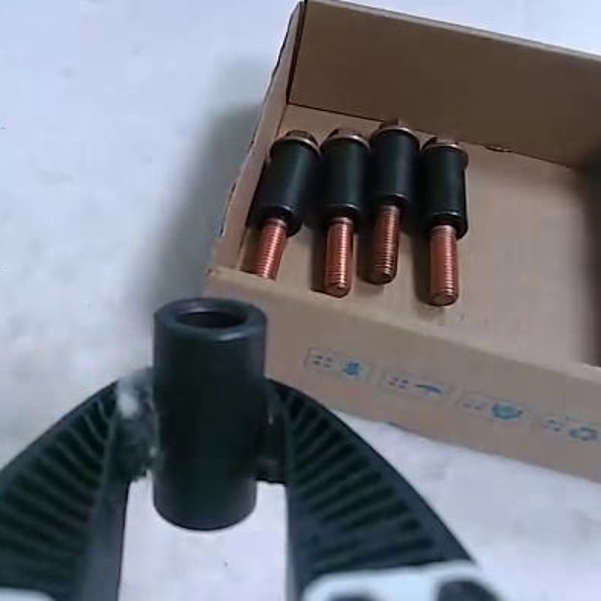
Input: Looking at the sleeve, how wide is it?
Output: 0.021 m.
Input: What length does the sleeve have?
Output: 0.042 m.
